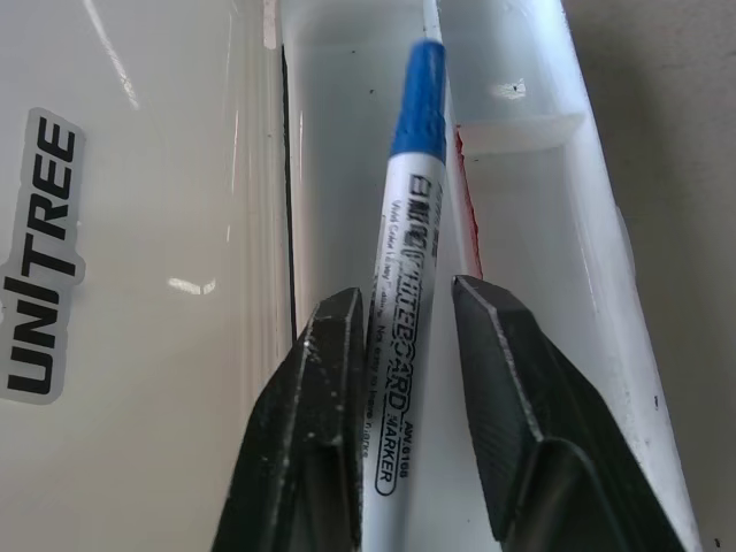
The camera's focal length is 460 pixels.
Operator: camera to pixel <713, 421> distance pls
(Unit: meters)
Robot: 0.116m.
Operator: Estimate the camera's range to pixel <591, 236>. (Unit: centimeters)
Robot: 13.0cm.
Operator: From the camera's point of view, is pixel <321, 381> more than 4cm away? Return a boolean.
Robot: True
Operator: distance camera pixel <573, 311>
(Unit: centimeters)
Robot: 12.3cm.
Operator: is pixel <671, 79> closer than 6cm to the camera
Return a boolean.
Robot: False
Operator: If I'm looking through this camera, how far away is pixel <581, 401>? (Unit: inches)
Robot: 2.4in.
